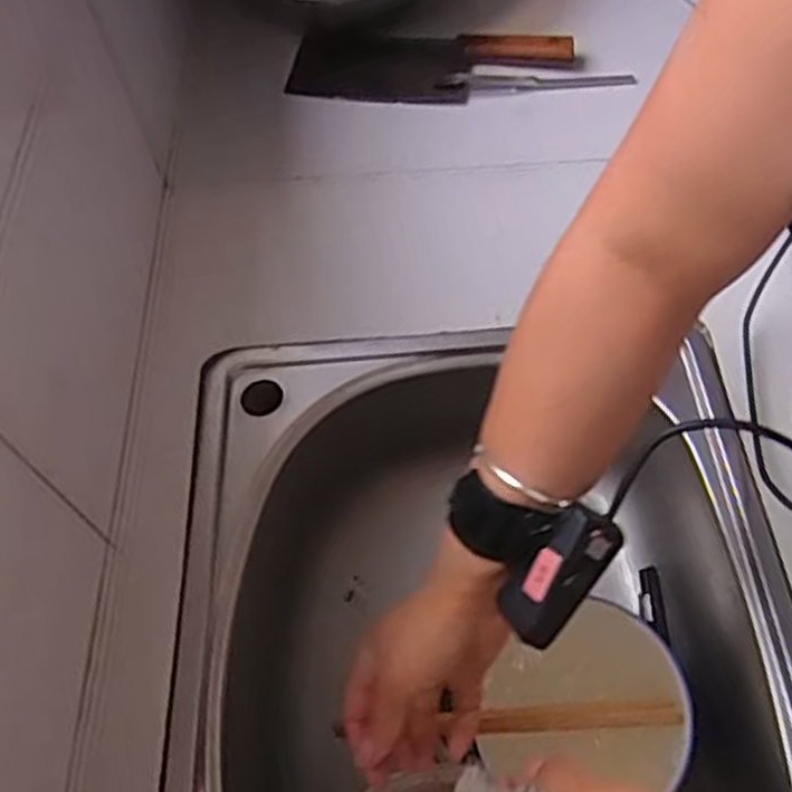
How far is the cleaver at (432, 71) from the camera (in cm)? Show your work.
Endpoints: (290, 66), (574, 71)
Physical span ≈ 28.5 cm
Apparent span = √((574 - 290)² + (71 - 66)²) = 284 px
Focal length ≈ 820 px
Depth = focal length · physical span / apparent span = 820 · 28.5 / 284 = 82.3 cm
